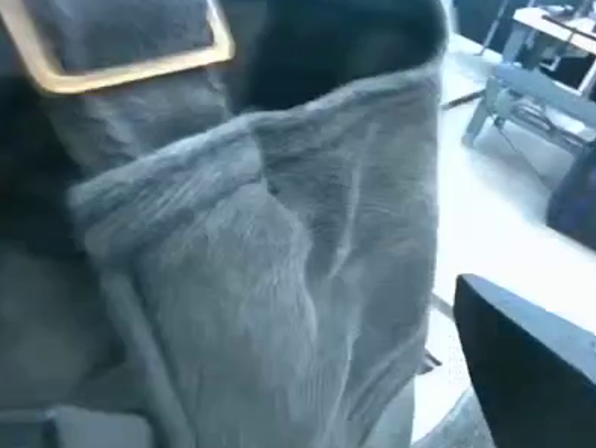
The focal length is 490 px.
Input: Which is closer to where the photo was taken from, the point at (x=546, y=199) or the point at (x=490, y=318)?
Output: the point at (x=490, y=318)
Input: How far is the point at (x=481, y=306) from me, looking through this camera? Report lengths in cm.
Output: 10 cm
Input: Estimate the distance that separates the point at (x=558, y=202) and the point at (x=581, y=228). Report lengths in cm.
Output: 17 cm
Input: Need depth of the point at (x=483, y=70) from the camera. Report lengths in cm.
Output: 385 cm
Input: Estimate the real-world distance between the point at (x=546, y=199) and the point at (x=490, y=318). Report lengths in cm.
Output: 294 cm
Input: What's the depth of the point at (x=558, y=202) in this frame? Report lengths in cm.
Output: 246 cm
